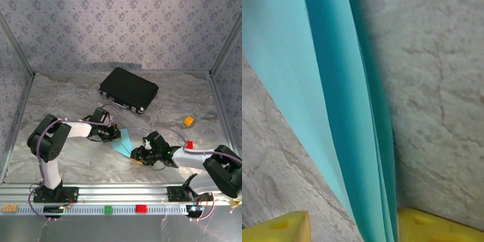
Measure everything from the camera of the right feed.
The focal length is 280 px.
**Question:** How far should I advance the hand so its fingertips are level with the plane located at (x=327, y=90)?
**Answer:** 1.8 cm.

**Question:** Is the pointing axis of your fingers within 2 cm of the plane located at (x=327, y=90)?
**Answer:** No.

